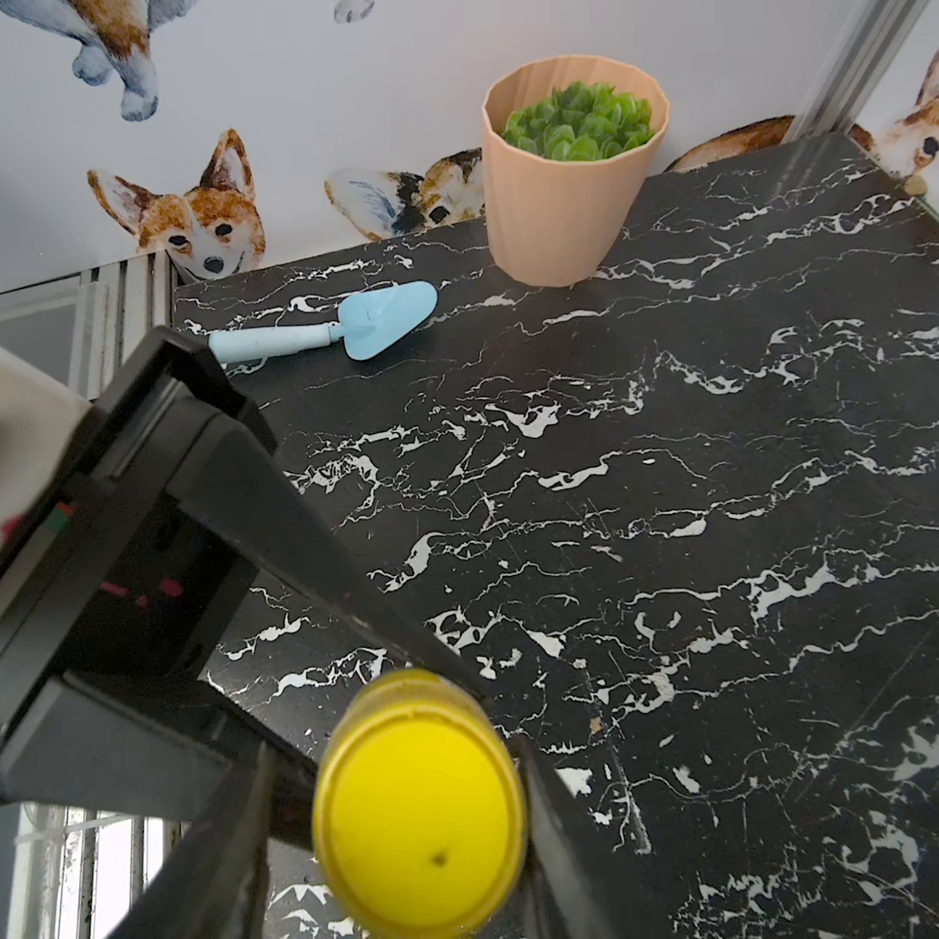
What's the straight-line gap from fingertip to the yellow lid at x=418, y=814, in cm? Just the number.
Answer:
1.7
